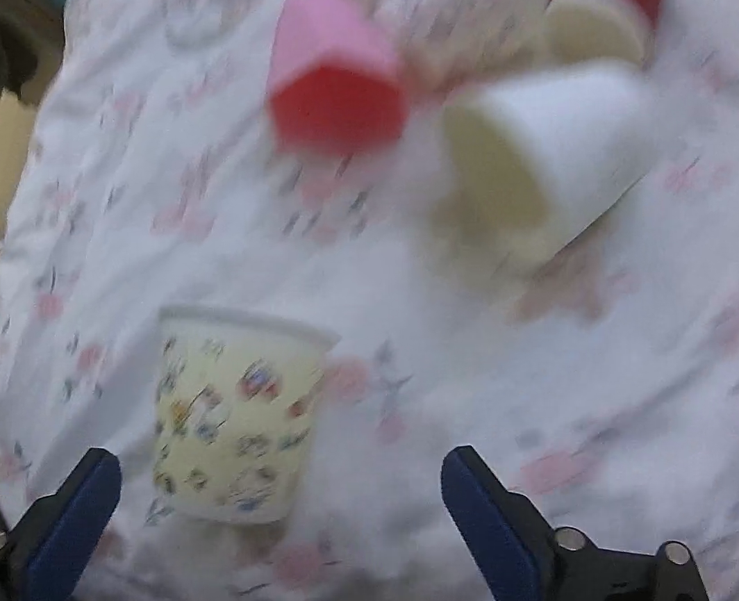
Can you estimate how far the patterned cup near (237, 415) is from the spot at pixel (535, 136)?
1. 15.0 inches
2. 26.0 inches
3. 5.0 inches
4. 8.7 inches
3
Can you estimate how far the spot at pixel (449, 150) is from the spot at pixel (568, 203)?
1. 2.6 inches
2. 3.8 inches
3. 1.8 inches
1
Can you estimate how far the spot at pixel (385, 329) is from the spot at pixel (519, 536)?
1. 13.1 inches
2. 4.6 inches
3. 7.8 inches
2
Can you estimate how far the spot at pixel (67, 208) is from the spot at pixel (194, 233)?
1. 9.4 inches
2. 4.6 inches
2
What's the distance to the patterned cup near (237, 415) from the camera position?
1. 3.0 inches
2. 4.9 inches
2
